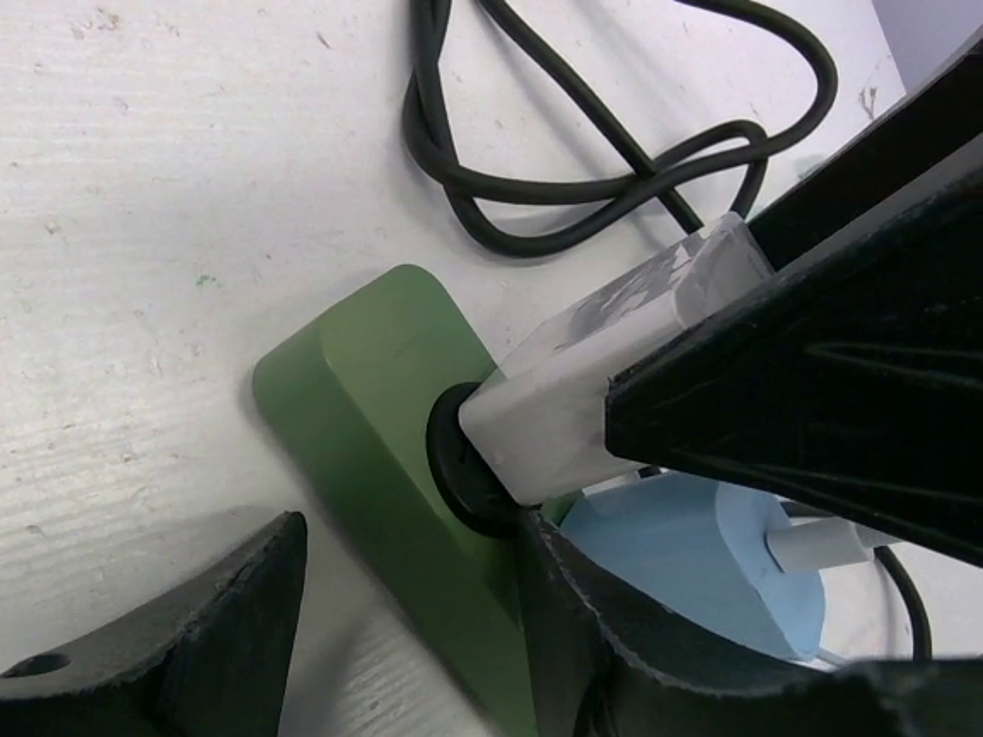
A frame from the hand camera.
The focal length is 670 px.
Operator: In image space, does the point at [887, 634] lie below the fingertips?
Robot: Yes.
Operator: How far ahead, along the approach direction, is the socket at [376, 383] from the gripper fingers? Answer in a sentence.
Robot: Looking down the gripper's axis, the fingertips are behind the socket at [376, 383] by 2 cm.
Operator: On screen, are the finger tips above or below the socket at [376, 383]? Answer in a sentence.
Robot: The finger tips appear below the socket at [376, 383] in the photo.
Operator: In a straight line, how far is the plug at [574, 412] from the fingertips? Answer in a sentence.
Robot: Measured at the fingertips, my distance to the plug at [574, 412] is 5 cm.
